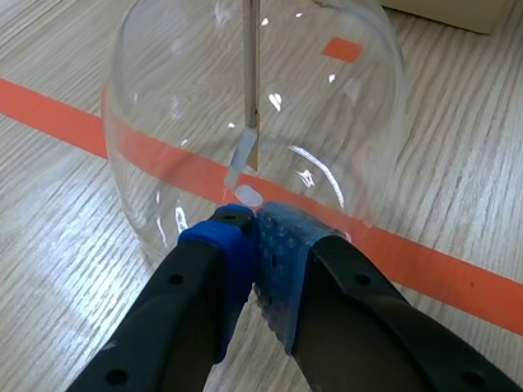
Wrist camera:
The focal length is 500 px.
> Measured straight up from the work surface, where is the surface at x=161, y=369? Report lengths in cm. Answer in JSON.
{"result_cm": 9.4}
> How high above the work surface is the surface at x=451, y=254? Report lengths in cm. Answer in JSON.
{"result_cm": 0.0}
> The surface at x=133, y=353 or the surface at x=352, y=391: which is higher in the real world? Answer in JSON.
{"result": "surface at x=133, y=353"}
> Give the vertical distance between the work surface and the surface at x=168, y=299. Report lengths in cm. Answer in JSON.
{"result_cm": 8.7}
